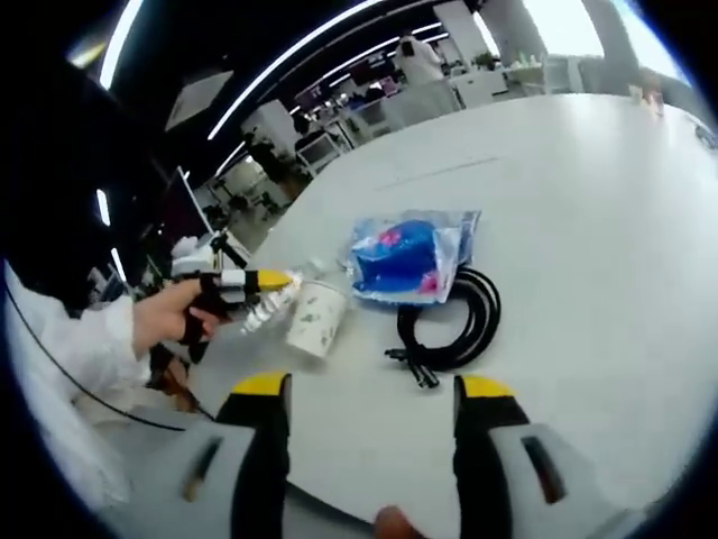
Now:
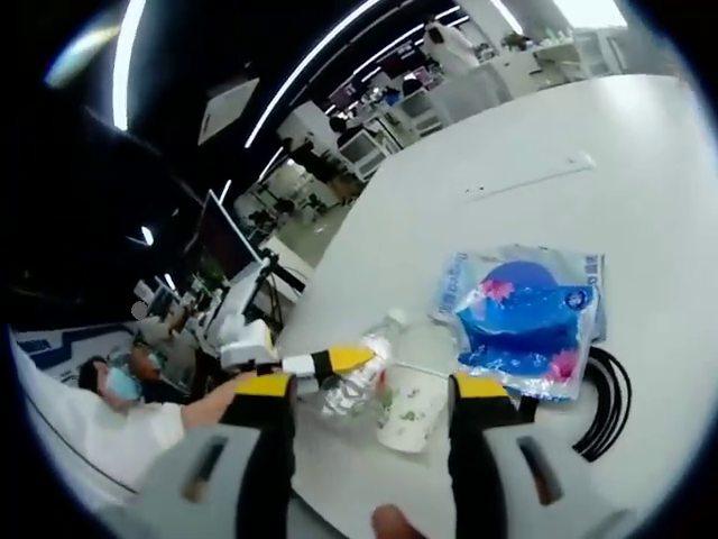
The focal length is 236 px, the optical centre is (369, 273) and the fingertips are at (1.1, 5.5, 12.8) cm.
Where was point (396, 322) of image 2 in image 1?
[314, 266]
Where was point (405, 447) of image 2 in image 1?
[305, 346]
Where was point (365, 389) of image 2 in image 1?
[281, 308]
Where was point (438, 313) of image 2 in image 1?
[344, 261]
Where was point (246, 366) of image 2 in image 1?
[192, 275]
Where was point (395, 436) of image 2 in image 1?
[297, 335]
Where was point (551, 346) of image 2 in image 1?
[421, 266]
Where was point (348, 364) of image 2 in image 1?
[270, 282]
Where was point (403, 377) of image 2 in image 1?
[306, 289]
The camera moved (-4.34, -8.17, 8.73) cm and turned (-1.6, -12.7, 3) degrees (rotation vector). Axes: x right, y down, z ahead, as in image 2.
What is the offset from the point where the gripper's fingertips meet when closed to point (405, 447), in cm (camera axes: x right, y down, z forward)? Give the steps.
In image 1: (305, 346)
Lens distortion: too large to triangulate
Depth by eye ≈ 16.9 cm
Right of the camera ≈ 3.3 cm
Down from the camera ≈ 15.8 cm
From the fingertips = (right, down, depth) - fingertips = (3.3, 15.8, 16.9) - (1.1, 5.5, 12.8) = (2.2, 10.3, 4.1) cm
Between the fingers? no
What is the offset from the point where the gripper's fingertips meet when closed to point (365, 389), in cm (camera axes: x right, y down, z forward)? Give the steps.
In image 1: (281, 308)
Lens distortion: too large to triangulate
Depth by eye ≈ 23.1 cm
Right of the camera ≈ -0.5 cm
Down from the camera ≈ 12.4 cm
From the fingertips = (right, down, depth) - fingertips = (-0.5, 12.4, 23.1) - (1.1, 5.5, 12.8) = (-1.6, 6.9, 10.3) cm
Between the fingers? no
